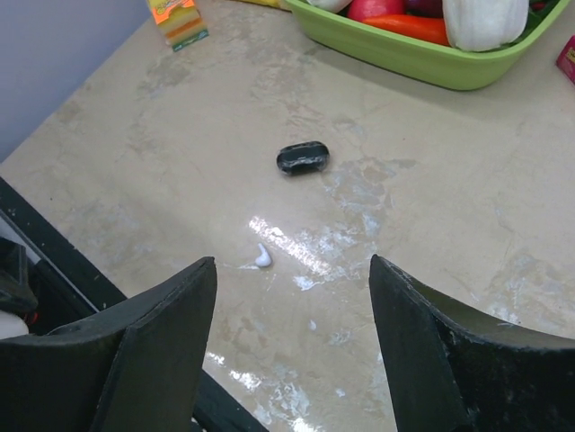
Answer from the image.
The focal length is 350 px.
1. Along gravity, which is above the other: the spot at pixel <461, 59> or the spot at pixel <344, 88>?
It's the spot at pixel <461, 59>.
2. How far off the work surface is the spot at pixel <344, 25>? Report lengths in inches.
It's 2.8 inches up.
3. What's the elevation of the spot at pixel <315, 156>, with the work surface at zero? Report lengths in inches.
Its height is 0.9 inches.
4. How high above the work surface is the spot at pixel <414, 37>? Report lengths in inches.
It's 2.5 inches up.
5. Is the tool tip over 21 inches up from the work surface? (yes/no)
No
